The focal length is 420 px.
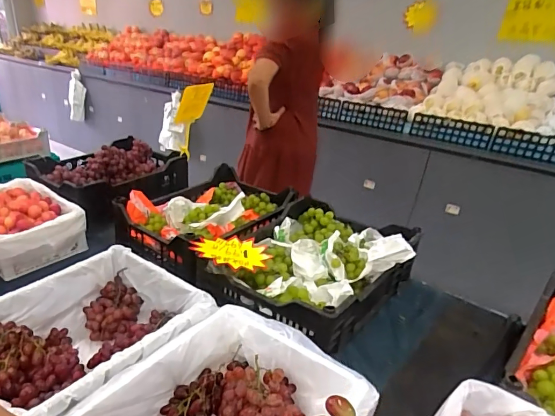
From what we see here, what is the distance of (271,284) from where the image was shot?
3.047 feet

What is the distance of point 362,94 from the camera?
2065mm

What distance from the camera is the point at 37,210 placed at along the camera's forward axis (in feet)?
3.73

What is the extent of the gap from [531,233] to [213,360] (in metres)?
1.56

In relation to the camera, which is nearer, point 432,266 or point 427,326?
point 427,326

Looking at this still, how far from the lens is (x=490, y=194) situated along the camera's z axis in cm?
191.4

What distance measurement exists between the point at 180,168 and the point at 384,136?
0.99 metres

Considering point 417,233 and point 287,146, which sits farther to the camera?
point 287,146

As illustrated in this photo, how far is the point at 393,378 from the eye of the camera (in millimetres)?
879

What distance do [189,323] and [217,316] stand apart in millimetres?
60

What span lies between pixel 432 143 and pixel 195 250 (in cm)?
133.4

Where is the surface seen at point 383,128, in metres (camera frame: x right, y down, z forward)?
(0.441, -0.334, 2.067)

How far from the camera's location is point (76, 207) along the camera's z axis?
3.765 feet

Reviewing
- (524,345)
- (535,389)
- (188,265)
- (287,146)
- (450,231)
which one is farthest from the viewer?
(450,231)

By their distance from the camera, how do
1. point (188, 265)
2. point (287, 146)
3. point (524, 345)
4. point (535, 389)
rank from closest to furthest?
point (535, 389)
point (524, 345)
point (188, 265)
point (287, 146)

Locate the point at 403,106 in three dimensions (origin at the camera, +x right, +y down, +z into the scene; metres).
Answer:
(0.509, -0.418, 2.024)

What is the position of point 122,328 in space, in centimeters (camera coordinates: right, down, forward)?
(-32.3, 25.0, 80.9)

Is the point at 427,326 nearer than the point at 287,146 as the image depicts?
Yes

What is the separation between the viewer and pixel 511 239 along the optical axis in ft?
6.26

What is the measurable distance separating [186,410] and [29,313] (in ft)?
1.22

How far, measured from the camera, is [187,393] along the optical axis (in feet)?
2.24

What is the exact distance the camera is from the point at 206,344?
738 mm
